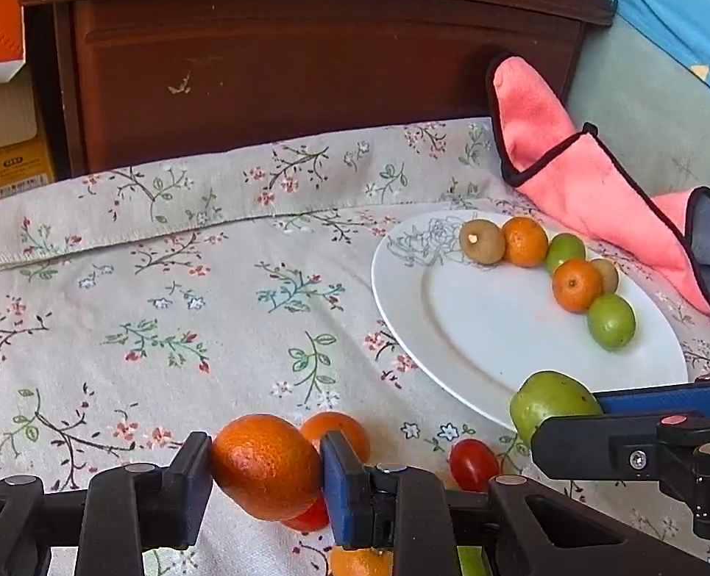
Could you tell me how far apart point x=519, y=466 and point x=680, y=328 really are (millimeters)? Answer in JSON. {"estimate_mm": 213}
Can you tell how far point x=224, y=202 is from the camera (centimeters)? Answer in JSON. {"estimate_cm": 33.9}
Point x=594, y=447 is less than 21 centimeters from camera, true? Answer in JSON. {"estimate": true}
